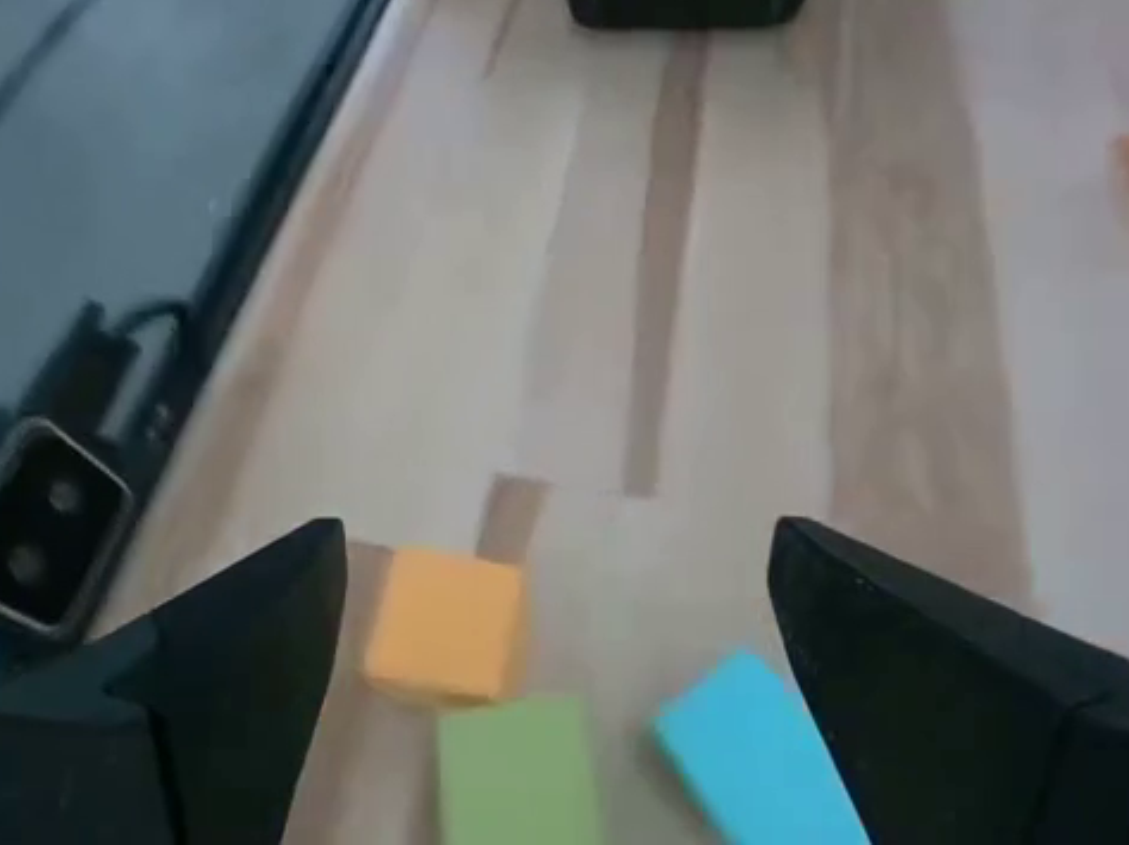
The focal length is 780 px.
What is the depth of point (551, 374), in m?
0.23
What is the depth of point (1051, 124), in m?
0.25
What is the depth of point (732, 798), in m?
0.15
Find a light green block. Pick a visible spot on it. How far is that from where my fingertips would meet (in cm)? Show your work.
Where the fingertips would meet: pixel (565, 554), depth: about 10.9 cm
Light green block: pixel (513, 748), depth: about 14.9 cm
Forward = object depth - fingertip depth = 14.9 - 10.9 = 4.0 cm
Right of the fingertips: about -0.6 cm
Down from the fingertips: about 4.4 cm
Distance = sqrt(forward^2 + right^2 + down^2) = sqrt(4.0^2 + (-0.6)^2 + 4.4^2) = 6.0 cm
